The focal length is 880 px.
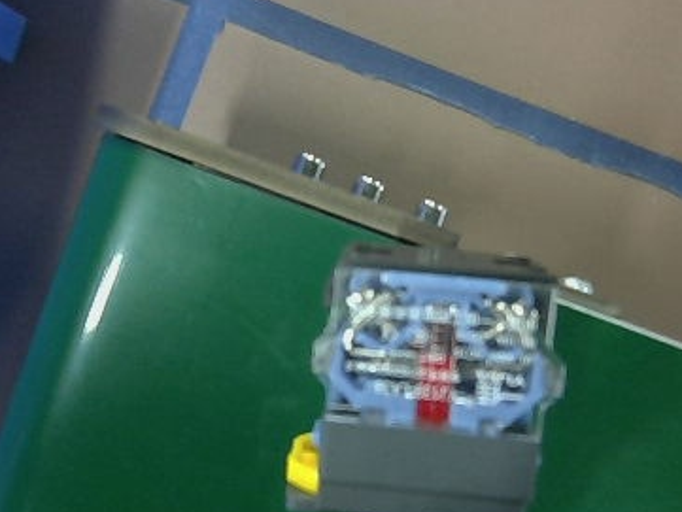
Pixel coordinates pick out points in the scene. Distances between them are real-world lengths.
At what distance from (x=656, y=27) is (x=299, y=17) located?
0.335ft

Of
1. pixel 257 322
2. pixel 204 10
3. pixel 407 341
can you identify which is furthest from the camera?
pixel 204 10

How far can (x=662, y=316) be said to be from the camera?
0.839 feet

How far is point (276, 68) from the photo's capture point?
25.1 cm

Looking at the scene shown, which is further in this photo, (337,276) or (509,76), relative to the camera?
(509,76)

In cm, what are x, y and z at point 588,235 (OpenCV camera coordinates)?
(7.2, -0.6, 25.4)

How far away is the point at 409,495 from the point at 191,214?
0.077 m

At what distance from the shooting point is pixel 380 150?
0.827 feet

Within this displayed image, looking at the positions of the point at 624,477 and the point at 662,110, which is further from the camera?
the point at 662,110

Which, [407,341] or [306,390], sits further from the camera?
[306,390]

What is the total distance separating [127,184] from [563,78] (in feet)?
0.442

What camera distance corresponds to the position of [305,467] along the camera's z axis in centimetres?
13.8

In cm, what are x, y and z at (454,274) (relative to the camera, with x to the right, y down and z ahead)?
(1.8, 0.3, 13.6)

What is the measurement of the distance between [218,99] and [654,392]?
0.142 meters

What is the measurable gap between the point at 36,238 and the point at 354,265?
146 millimetres

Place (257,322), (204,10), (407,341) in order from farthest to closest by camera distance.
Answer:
1. (204,10)
2. (257,322)
3. (407,341)

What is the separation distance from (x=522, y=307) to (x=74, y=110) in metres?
0.163

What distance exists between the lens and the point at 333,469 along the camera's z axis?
0.441 feet

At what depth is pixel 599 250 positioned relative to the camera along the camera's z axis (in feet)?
0.835

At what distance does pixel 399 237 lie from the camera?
0.180m

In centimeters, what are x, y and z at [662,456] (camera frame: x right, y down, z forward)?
(6.8, 4.2, 18.4)

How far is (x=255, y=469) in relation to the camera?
183mm

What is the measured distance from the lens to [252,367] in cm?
18.2
